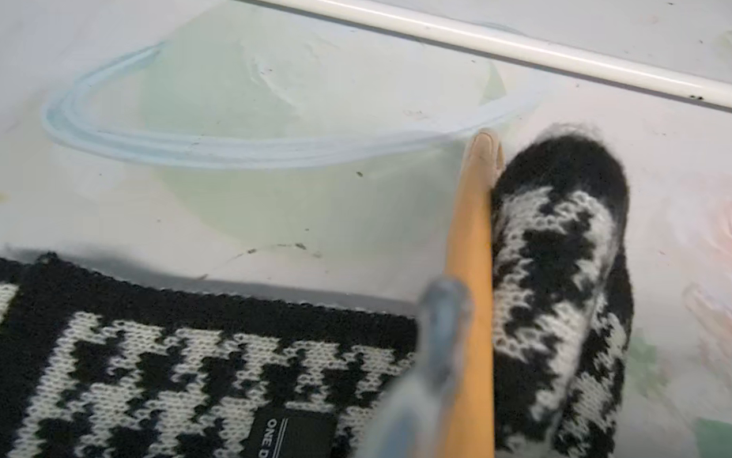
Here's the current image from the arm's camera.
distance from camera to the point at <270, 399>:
20.6 centimeters.
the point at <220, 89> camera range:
29.9 centimeters.
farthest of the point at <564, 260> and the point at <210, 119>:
The point at <210, 119>.
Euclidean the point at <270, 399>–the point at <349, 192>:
10.1 centimeters.
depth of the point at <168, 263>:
24.8 centimeters.
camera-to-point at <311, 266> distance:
24.8 centimeters.
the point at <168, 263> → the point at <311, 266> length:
5.9 centimeters.
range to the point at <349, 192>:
26.9 centimeters.
